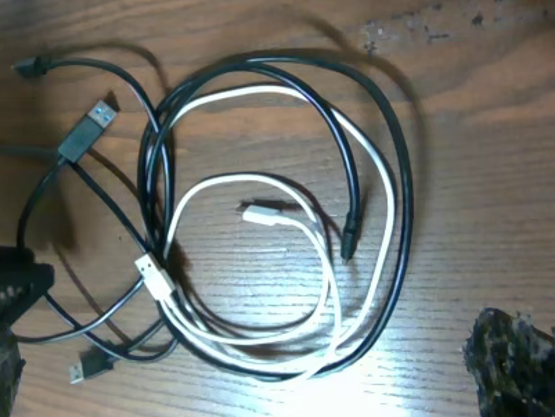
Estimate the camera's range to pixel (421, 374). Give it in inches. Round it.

About 9 in from the camera.

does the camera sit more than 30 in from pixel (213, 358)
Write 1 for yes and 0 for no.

0

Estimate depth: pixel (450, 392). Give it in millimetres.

Roughly 231 mm from the viewpoint.

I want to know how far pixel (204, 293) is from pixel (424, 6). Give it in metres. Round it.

That's roughly 0.18 m.

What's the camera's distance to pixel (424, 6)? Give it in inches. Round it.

8 in.

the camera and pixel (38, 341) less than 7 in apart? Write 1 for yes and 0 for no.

0

